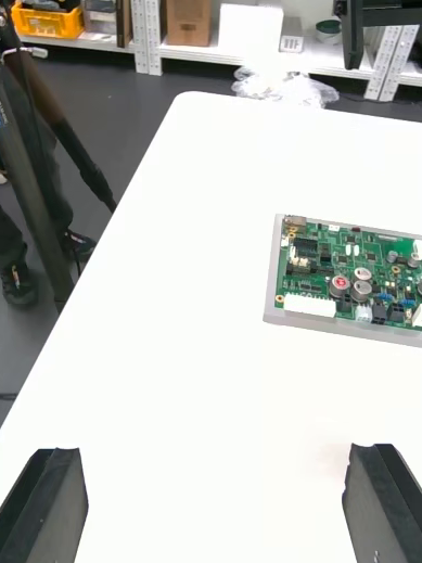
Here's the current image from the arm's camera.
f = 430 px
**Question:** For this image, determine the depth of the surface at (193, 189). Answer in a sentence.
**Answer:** The surface at (193, 189) has a depth from the camera of 0.695 meters.

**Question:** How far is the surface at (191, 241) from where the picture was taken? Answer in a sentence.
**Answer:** The distance between the lens and the surface at (191, 241) is 0.612 meters.

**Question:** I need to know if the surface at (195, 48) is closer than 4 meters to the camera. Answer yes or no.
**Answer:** Yes

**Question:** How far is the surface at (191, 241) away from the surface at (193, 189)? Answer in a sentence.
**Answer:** Measured in 3D, the distance from the surface at (191, 241) to the surface at (193, 189) is 0.125 meters.

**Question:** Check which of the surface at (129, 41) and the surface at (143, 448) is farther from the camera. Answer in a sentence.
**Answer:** Comparing the surface at (129, 41) with the surface at (143, 448), the object at greater depth is the surface at (129, 41).

